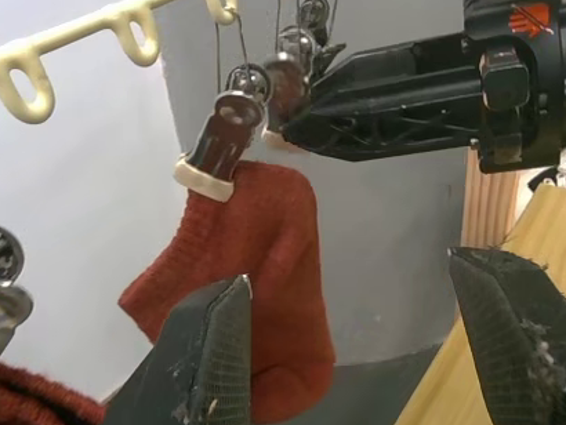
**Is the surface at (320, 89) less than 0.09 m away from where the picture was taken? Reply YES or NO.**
NO

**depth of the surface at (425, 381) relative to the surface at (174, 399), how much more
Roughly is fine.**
0.27 m

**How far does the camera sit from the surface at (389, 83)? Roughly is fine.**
0.18 m

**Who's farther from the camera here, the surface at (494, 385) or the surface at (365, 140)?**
the surface at (365, 140)

